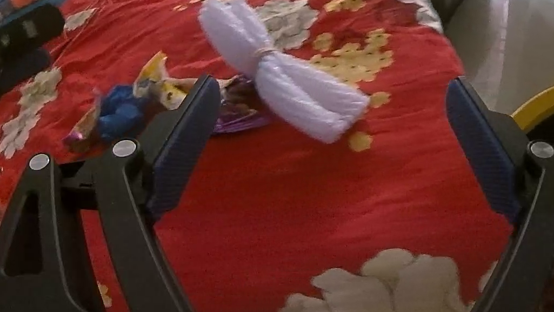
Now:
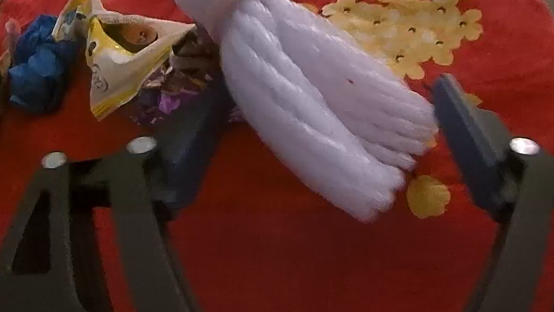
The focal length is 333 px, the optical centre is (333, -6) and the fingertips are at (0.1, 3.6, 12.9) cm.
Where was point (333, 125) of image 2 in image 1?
[312, 100]
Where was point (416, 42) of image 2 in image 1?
[355, 72]
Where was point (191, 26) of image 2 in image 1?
[229, 79]
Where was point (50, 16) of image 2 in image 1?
[125, 85]
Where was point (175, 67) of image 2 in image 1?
[226, 99]
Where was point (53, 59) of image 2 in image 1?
[135, 108]
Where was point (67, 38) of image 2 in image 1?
[144, 95]
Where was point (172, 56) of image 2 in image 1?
[224, 93]
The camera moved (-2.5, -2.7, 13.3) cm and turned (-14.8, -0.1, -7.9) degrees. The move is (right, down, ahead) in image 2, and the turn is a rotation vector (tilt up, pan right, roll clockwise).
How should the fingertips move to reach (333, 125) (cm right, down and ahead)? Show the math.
Same point in image 1: (312, 100)
Lens distortion: small
Corrected for the turn = (312, 100) rotated by (14.8, 0.1, 7.9) degrees = (306, 7)
Shift in y = 7 − 125 = -118 px
Pixels from centre = 7 − (-6) = 13 px
Depth = (focal length × move down − pixels from centre × move ahead) / shift = (333 × (-2.7) − 13 × 13.3) / (-118) = (-899.1 − 172.9) / (-118) = -1072 / (-118) = 9.1 cm
Right of the camera ≈ 0.0 cm
Down from the camera ≈ 3.8 cm
From the fingertips = (right, down, depth) − fingertips = (0.0, 3.8, 9.1) − (0.1, 3.6, 12.9) = (-0.1, 0.2, -3.8) cm
Would the fingertips close on that exact spot? maybe
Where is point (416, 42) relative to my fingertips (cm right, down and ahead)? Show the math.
Same point in image 1: (355, 72)
Lens distortion: small
Corrected for the turn = (355, 72) rotated by (14.8, 0.1, 7.9) degrees = (350, -13)
Shift in x = 350 − 416 = -66 px
Pixels from centre = 350 − 333 = 17 px
Depth = (focal length × move right − pixels from centre × move ahead) / shift = (333 × (-2.5) − 17 × 13.3) / (-66) = (-832.5 − 226.1) / (-66) = -1058.6 / (-66) = 16.0 cm
Right of the camera = (x − centre x) × depth / focal length = (416 − 333) × 16.0 / 333 = 4.0 cm
Down from the camera = (y − centre y) × depth / focal length = (42 − (-6)) × 16.0 / 333 = 2.3 cm
From the fingertips = (right, down, depth) − fingertips = (4.0, 2.3, 16.0) − (0.1, 3.6, 12.9) = (3.9, -1.3, 3.1) cm
Would the fingertips close on that exact spot? no
